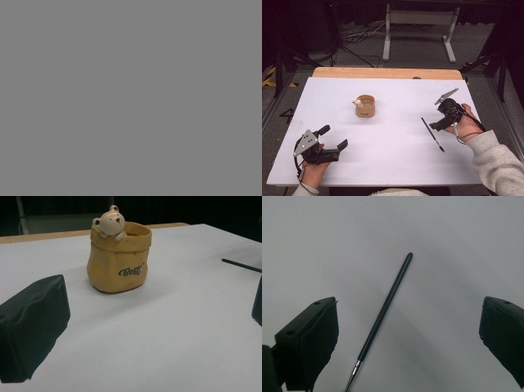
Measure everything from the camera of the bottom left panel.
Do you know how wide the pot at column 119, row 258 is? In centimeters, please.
7.3
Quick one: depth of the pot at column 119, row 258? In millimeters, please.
222
